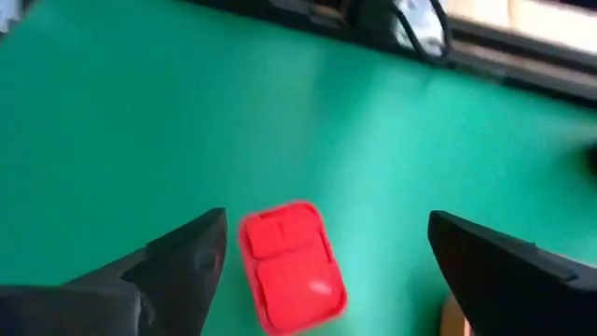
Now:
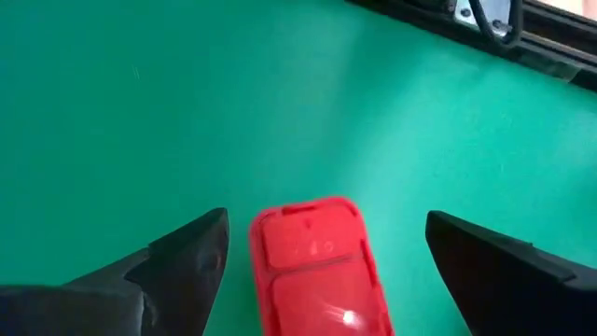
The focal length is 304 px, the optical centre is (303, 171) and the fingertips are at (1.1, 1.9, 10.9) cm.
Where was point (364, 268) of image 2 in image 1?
[322, 249]
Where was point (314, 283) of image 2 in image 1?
[289, 264]
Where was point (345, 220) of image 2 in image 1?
[307, 217]
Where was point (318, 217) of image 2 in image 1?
[288, 217]
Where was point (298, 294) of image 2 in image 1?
[277, 273]
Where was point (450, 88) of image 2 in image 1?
[402, 97]
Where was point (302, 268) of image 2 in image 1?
[279, 253]
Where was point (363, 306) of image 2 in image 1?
[325, 276]
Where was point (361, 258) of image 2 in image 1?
[322, 242]
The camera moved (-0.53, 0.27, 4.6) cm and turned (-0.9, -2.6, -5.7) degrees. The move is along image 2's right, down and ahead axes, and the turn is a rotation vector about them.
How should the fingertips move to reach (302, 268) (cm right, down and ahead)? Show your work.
In image 1: (279, 253)
Lens distortion: small
Without the rotation = (279, 253) rotated by (0.9, 2.6, 5.7) degrees = (285, 246)
Parallax in y = 246 − 268 = -22 px
Pixels from centre = 246 − 171 = 75 px
Depth = (focal length × move down − pixels from centre × move ahead) / parallax = (304 × 0.27 − 75 × 4.6) / (-22) = (82.08 − 345) / (-22) = -262.92 / (-22) = 12.0 cm
Right of the camera = (x − centre x) × depth / focal length = (302 − 303) × 12.0 / 304 = 0.0 cm
Down from the camera = (y − centre y) × depth / focal length = (268 − 171) × 12.0 / 304 = 3.8 cm
From the fingertips = (right, down, depth) − fingertips = (0.0, 3.8, 12.0) − (1.1, 1.9, 10.9) = (-1.1, 1.9, 1.1) cm
Between the fingers? no
